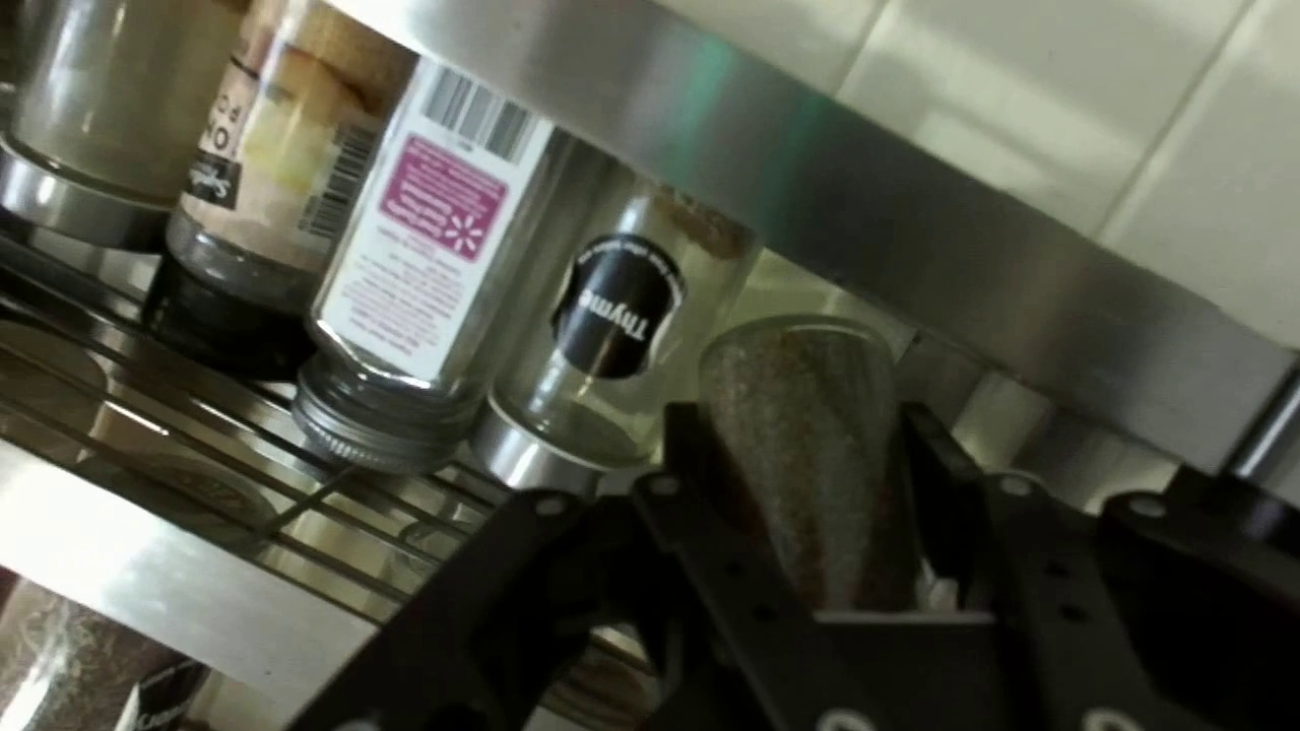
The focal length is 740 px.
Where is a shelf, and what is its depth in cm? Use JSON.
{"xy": [974, 264], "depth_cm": 12.4}
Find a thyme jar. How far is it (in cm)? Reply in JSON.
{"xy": [613, 306], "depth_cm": 16.0}
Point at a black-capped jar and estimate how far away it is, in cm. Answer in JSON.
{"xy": [275, 173], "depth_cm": 16.6}
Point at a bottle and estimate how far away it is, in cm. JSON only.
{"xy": [428, 222], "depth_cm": 16.0}
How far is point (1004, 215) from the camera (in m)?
0.12
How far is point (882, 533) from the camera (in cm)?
13.4
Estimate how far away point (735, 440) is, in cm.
14.1
